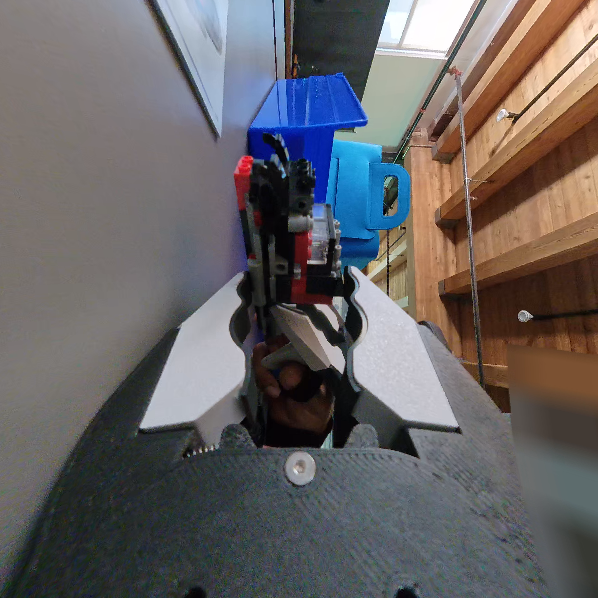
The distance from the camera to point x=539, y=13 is 2.47 m.
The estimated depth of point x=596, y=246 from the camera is 2.02 m.
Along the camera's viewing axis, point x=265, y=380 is 0.25 m out.
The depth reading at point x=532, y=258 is 2.40 m.
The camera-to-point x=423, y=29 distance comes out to 3.17 m.
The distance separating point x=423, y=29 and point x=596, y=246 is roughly 3.31 m.
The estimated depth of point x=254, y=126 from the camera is 0.22 m.
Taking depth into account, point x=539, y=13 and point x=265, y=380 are 4.36 m apart.
